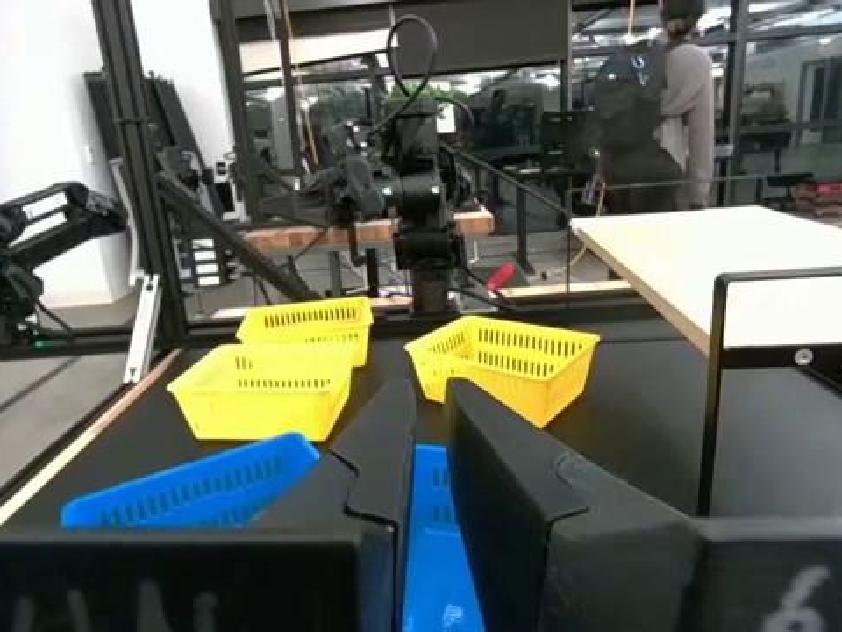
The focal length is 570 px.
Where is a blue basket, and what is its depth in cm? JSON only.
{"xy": [211, 492], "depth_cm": 37.1}
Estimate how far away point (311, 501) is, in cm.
6.2
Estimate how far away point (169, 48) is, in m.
4.052
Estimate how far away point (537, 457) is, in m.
0.074
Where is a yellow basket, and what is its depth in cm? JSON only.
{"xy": [539, 357], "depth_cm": 56.6}
